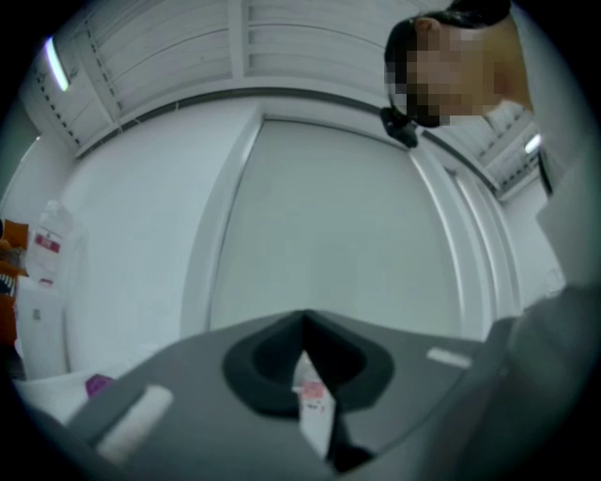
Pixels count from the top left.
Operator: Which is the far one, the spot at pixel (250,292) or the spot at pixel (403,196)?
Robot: the spot at pixel (403,196)
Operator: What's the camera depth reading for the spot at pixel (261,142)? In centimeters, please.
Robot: 88.5 cm
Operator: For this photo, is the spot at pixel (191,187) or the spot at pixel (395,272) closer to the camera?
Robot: the spot at pixel (191,187)
